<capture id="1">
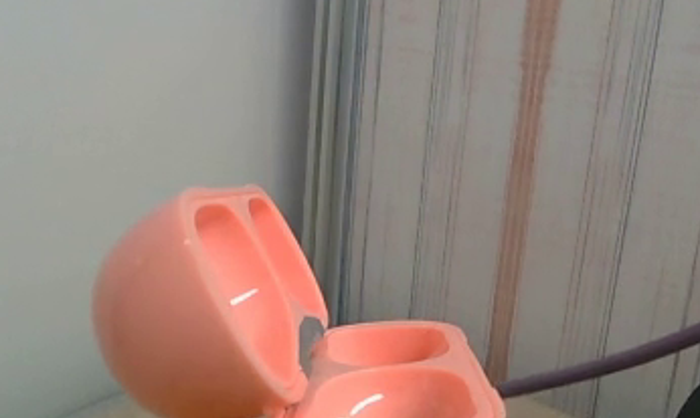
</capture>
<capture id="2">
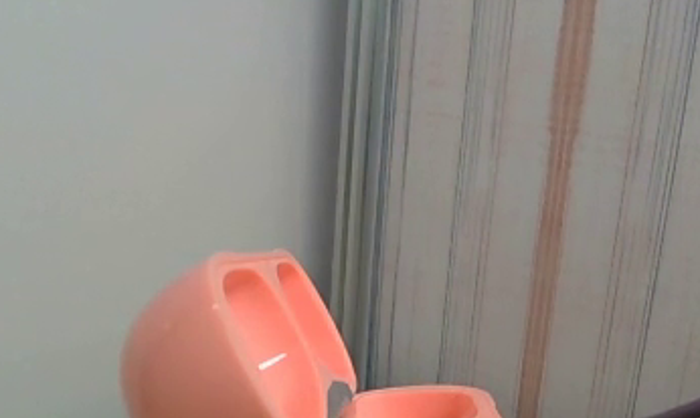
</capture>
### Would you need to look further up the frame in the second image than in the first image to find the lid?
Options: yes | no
no

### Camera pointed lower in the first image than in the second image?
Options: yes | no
yes

